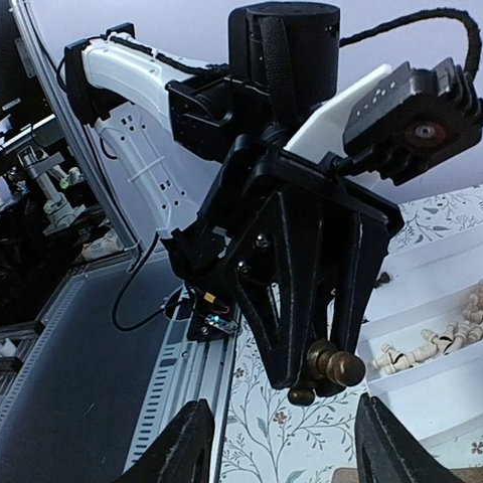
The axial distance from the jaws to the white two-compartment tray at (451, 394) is 142 millimeters.
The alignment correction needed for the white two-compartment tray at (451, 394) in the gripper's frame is 181 millimeters to the right and 189 millimeters down.
